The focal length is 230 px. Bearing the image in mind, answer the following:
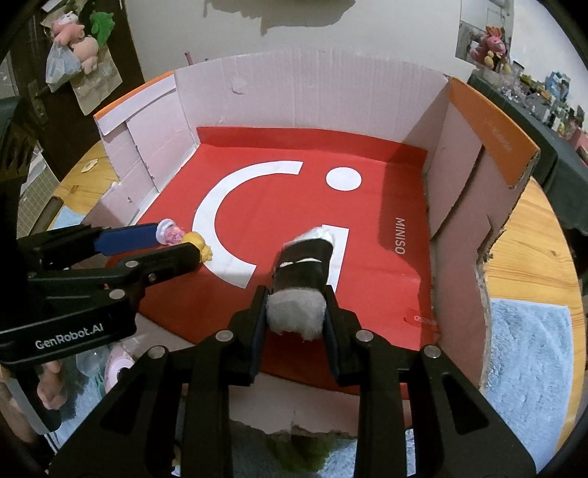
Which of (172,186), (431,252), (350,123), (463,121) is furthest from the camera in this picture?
(172,186)

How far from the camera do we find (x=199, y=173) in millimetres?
218

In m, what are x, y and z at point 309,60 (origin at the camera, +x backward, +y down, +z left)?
(-0.149, -0.147, -0.015)

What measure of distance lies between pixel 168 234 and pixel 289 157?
0.13 meters

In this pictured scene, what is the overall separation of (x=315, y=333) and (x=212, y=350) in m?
0.05

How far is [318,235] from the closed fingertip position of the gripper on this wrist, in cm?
3.9

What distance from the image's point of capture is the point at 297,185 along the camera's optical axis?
0.635ft

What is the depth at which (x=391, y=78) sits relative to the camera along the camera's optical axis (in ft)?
0.45

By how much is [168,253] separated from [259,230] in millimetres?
70

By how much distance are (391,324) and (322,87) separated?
7.43 inches

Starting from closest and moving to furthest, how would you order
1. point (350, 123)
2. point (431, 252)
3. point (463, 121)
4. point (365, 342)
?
point (365, 342) < point (463, 121) < point (431, 252) < point (350, 123)

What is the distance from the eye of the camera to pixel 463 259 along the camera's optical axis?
0.320 feet

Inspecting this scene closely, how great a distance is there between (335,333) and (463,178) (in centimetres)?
11.8

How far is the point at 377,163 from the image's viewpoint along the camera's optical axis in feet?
0.65

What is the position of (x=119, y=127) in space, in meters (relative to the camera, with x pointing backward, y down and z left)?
(-0.140, -0.096, 0.154)

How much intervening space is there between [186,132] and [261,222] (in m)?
0.16

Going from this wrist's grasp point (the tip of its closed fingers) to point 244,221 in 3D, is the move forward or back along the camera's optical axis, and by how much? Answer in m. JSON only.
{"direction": "forward", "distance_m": 0.044}

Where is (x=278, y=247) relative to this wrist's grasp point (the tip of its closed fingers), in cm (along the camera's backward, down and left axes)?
(-2.9, -2.8, 1.1)

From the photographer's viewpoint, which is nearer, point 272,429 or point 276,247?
point 272,429

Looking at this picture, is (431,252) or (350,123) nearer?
(431,252)

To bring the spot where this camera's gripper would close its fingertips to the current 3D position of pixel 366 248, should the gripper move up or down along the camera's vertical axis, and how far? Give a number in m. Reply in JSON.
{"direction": "up", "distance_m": 0.027}

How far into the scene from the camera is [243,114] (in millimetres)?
207

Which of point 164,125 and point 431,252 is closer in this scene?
point 431,252

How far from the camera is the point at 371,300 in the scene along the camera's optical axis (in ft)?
0.41

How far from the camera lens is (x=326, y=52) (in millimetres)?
140

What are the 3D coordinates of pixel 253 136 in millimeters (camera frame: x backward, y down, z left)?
(-222, -104, 41)

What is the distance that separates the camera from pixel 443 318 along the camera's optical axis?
101mm
